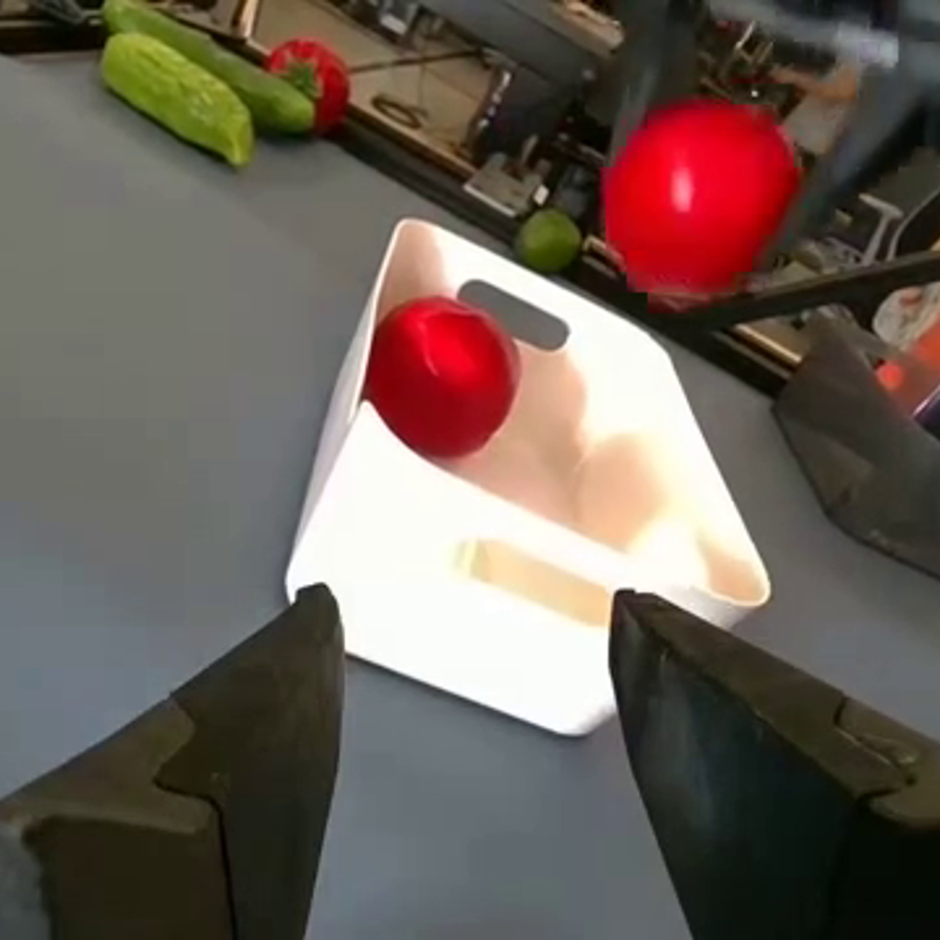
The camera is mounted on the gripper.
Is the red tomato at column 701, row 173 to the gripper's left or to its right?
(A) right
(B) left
A
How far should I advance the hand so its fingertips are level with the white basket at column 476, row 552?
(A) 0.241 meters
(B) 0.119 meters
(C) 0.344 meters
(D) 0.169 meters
B
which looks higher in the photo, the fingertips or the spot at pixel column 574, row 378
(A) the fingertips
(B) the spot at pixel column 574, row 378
B
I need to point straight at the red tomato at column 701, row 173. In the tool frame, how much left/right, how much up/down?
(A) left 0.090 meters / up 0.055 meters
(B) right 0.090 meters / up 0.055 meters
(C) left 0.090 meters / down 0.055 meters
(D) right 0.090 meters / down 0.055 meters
B
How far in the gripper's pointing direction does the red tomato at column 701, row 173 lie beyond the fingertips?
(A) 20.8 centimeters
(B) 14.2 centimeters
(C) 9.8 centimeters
A
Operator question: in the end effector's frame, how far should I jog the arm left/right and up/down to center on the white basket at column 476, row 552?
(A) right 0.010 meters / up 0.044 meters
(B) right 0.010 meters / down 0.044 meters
B
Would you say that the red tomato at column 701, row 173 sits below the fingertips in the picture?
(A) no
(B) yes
A
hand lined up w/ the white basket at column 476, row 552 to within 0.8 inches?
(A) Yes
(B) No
B
